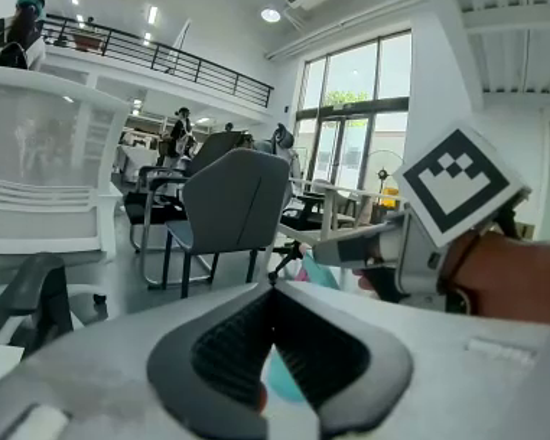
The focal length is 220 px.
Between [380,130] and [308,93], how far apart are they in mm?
2256

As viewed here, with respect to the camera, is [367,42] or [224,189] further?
[367,42]

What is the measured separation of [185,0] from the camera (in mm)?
3217

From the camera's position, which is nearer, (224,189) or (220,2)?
(224,189)

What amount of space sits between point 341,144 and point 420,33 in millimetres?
2704

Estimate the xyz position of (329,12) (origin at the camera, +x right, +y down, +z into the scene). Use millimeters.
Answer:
(1334, -4530, 3386)

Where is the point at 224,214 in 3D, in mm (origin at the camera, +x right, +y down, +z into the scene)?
(-174, -17, 746)

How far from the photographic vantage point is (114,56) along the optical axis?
3281 millimetres

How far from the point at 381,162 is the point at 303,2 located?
12.803 feet

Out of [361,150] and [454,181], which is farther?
[361,150]

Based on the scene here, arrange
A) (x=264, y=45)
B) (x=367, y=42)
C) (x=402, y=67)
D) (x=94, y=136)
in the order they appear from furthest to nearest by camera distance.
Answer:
1. (x=264, y=45)
2. (x=367, y=42)
3. (x=402, y=67)
4. (x=94, y=136)

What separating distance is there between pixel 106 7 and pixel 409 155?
715.5cm

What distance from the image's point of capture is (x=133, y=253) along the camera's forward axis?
1418mm

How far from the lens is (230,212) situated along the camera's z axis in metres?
0.76

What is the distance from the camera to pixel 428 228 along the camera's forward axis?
127mm

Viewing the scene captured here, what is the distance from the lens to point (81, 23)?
2471 millimetres

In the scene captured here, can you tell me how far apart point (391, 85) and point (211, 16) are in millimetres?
4628

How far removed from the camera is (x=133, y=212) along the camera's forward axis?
989 mm

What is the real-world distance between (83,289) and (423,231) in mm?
1183

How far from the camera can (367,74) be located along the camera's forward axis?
12.007 ft

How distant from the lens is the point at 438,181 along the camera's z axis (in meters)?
0.12

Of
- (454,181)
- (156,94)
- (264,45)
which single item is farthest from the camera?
(264,45)

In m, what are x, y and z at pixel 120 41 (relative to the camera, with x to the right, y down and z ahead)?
(-3.604, -3.927, 3.186)
